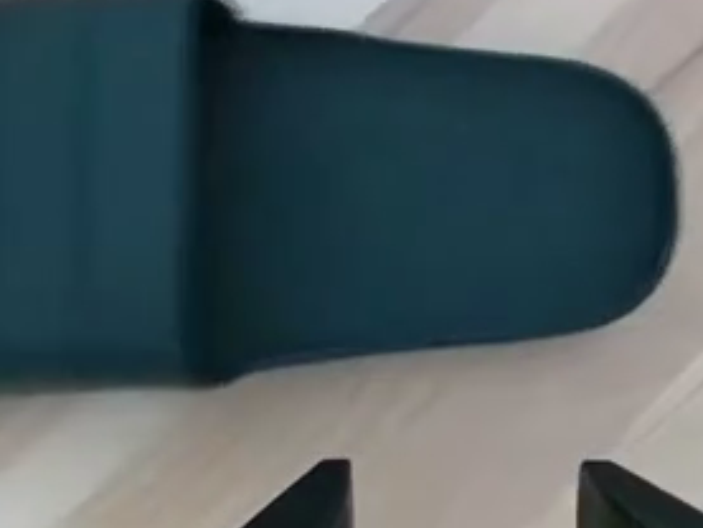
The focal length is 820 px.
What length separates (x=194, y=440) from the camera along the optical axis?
22.4cm

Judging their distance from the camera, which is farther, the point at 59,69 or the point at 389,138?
the point at 389,138

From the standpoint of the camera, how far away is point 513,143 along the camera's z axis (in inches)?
8.51

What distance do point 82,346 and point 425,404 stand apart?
102 millimetres

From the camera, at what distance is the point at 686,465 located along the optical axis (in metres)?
0.241

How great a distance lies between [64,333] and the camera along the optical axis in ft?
0.559

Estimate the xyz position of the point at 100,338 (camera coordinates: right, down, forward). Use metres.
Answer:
(-0.051, 0.016, 0.170)

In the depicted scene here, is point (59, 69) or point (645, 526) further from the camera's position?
point (59, 69)

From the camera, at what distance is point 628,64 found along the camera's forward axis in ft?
0.838

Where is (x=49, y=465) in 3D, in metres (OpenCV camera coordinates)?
(-0.080, 0.054, 0.218)

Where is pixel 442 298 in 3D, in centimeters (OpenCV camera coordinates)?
(2.3, 0.9, 20.9)

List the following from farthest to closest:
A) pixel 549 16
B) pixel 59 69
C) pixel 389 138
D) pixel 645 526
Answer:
1. pixel 549 16
2. pixel 389 138
3. pixel 59 69
4. pixel 645 526

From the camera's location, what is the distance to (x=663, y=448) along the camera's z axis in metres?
0.241

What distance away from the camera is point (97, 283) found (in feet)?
0.561

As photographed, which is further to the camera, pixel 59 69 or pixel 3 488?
pixel 3 488

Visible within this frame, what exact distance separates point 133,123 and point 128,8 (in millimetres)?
27

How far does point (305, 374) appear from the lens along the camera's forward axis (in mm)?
230

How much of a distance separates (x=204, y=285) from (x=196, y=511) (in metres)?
0.066

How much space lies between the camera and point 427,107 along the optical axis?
216 mm

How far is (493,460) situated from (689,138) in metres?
0.117

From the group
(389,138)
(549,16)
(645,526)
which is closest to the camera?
(645,526)

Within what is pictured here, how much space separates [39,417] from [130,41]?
102mm

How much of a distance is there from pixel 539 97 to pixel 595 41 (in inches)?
2.00
